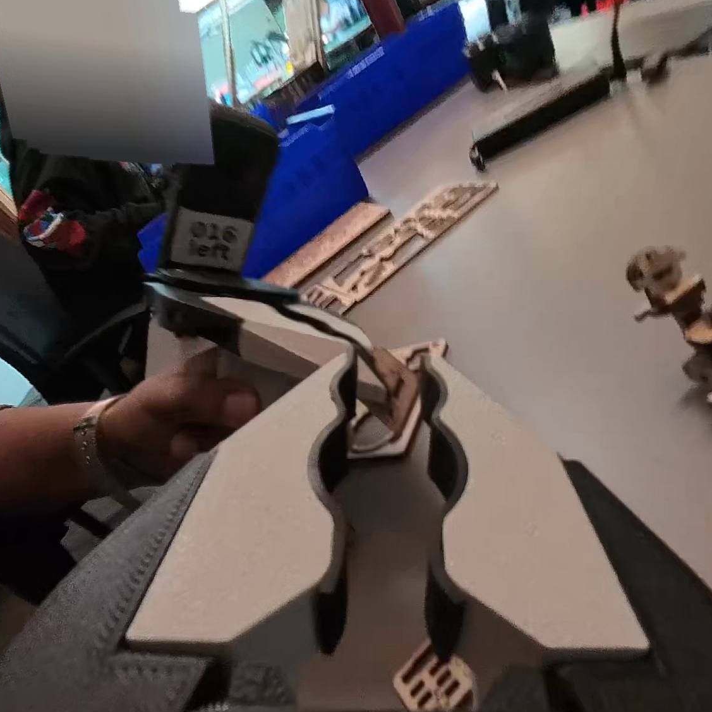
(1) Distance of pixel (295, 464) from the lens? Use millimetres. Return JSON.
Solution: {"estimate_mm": 91}
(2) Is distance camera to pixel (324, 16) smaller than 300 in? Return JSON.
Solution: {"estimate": true}
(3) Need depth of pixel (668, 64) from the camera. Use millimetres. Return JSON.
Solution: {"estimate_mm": 450}
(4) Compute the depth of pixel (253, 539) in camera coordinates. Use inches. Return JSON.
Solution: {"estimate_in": 3}
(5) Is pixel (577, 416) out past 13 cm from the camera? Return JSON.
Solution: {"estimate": true}
